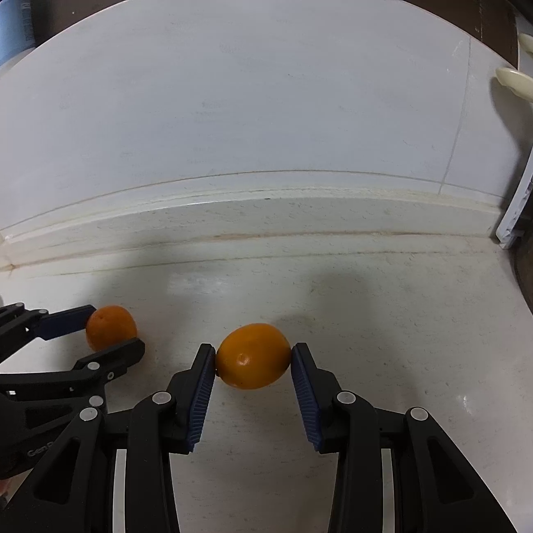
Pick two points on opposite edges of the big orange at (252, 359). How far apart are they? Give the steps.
Actual span ≈ 3.2 cm
Edges: (252, 323), (252, 388)
Span in the image = 388 − 323 = 65 px
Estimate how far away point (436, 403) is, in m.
0.13
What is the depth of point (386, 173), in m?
0.20
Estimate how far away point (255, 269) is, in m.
0.22
